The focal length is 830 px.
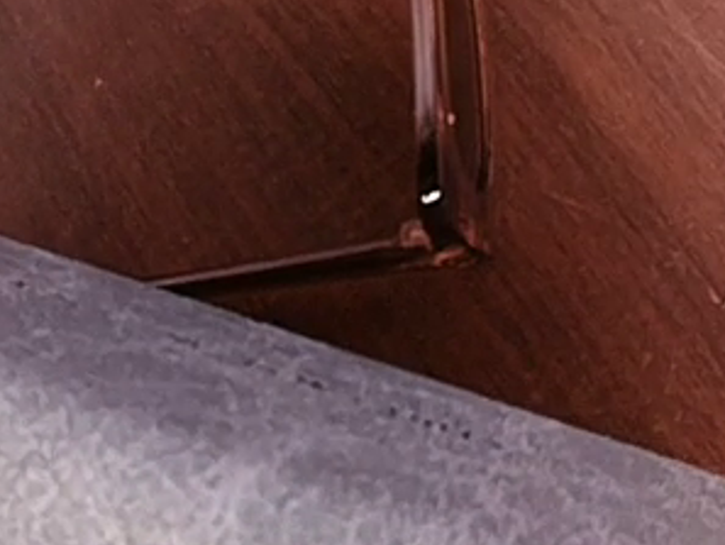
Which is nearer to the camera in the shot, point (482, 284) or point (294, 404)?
point (294, 404)

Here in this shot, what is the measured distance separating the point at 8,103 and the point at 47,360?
11.0cm

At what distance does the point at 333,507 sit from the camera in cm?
6.4

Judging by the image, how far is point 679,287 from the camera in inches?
5.60

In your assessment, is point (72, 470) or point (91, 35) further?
point (91, 35)

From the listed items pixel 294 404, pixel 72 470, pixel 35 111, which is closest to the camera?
pixel 72 470

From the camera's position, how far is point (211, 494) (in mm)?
65

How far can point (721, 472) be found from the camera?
0.137 meters

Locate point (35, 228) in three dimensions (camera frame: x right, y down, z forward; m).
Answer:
(-0.067, -0.010, 0.161)

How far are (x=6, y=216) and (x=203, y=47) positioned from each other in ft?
0.175

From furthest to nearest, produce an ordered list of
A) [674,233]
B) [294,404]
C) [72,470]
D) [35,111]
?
1. [35,111]
2. [674,233]
3. [294,404]
4. [72,470]

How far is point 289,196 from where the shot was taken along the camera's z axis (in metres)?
0.154

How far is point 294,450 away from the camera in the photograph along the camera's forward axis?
2.85 inches

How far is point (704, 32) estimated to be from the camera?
0.148 m

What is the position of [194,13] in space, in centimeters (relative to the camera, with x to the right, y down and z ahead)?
(-3.5, -5.3, 16.2)

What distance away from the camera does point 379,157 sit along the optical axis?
0.153 m

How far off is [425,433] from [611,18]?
9.7 cm

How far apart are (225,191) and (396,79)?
38 mm

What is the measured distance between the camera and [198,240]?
15.6cm

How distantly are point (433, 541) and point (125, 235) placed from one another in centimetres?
11.3

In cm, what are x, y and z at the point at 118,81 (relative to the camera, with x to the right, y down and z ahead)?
(-5.0, -4.0, 16.3)

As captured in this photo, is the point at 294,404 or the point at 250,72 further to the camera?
the point at 250,72
